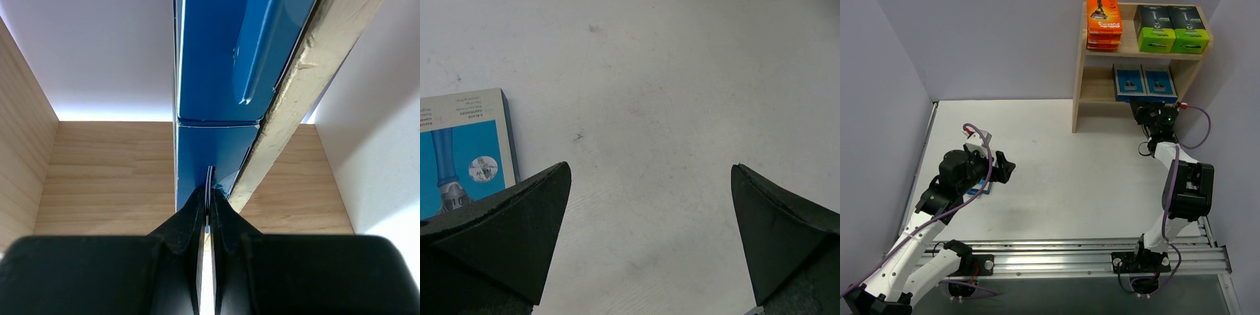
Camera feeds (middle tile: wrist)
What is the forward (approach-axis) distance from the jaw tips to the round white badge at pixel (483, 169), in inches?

Looks like 3.5 inches.

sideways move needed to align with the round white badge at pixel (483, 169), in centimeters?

Estimate: 18.8 centimeters left.

